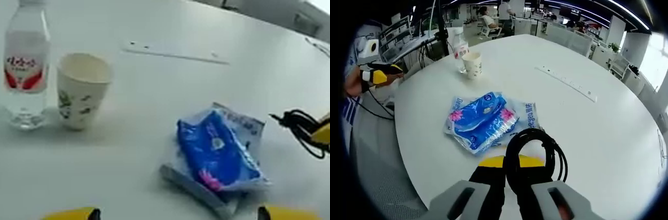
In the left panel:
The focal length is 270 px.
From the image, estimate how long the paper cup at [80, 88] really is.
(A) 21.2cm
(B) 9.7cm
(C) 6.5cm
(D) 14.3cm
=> B
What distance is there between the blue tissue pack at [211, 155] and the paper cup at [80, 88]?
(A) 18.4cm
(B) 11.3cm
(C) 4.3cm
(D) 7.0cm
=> A
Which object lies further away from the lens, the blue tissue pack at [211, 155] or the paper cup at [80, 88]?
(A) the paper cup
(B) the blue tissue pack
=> B
